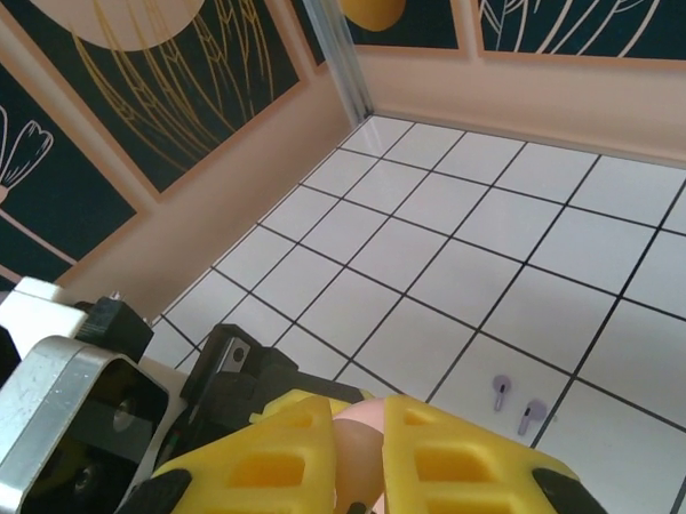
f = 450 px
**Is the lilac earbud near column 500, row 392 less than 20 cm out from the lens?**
No.

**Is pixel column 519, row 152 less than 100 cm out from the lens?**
Yes.

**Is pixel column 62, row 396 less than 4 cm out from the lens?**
No.

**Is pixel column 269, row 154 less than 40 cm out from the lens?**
No.

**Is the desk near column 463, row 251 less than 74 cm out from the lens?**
Yes.

